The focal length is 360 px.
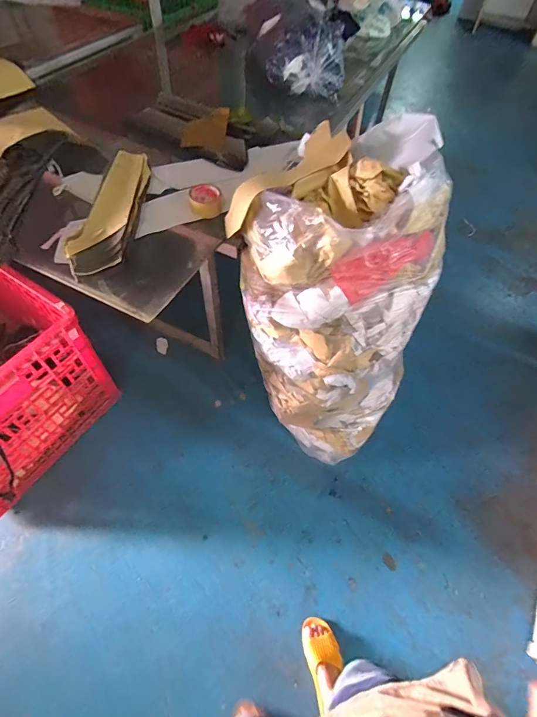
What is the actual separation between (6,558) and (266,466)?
827 millimetres

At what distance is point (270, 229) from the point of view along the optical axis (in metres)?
0.82

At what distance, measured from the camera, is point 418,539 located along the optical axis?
1156 mm

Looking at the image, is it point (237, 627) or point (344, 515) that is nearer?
point (237, 627)

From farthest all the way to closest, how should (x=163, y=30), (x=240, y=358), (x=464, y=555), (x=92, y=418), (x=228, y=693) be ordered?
(x=163, y=30) > (x=240, y=358) > (x=92, y=418) > (x=464, y=555) > (x=228, y=693)

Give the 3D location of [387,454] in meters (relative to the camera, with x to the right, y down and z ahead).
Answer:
(0.426, 0.344, 1.285)

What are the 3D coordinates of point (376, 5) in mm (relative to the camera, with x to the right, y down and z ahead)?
(539, -1767, 1795)

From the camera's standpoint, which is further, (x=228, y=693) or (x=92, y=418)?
(x=92, y=418)

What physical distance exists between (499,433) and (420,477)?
36.5 centimetres

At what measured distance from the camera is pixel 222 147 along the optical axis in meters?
1.08

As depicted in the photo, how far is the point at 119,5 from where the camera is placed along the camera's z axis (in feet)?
5.63

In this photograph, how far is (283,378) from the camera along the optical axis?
1.12 meters

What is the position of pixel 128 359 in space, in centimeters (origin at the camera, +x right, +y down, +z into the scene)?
(-57.5, 0.6, 147.3)

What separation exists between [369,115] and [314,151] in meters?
1.88

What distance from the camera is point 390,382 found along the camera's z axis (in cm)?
124.5

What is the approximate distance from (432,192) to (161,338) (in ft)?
3.61

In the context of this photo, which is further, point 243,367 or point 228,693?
point 243,367

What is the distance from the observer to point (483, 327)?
152.8 centimetres

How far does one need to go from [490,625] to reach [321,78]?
1884 millimetres

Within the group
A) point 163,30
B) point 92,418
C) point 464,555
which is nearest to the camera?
point 464,555

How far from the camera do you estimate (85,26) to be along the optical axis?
177.8 cm

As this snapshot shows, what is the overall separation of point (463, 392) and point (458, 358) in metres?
0.14

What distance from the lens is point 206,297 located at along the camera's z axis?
117.1 cm
